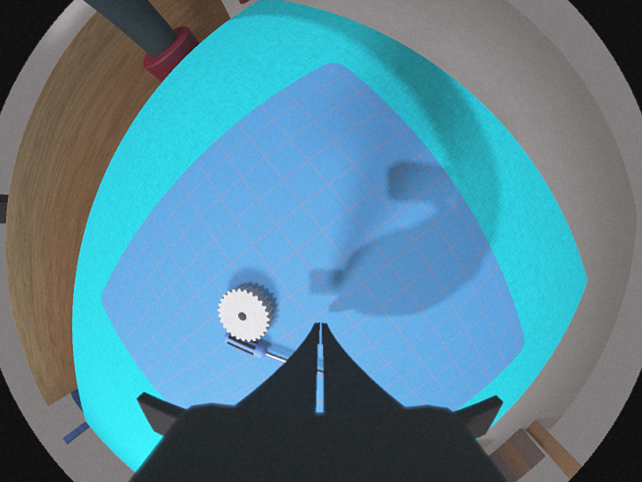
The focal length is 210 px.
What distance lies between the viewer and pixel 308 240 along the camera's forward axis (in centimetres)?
17.5

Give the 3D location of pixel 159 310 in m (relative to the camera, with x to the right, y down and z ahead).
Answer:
(-0.184, 0.079, 0.187)

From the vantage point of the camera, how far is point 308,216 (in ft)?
0.571

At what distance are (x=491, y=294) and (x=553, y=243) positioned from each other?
5.23 inches

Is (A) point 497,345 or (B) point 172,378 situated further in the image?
(B) point 172,378

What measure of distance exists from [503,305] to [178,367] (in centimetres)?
37.9

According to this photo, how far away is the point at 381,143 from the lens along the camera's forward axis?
0.169 m

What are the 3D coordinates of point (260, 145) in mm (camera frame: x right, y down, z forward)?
(-54, -85, 175)

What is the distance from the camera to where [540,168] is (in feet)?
2.851

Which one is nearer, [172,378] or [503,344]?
[503,344]

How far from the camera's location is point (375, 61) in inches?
6.51

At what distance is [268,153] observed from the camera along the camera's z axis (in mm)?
174

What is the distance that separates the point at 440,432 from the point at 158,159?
291 millimetres

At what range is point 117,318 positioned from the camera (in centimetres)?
19.4

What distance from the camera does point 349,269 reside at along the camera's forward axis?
174 millimetres

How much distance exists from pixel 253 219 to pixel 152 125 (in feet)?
0.653
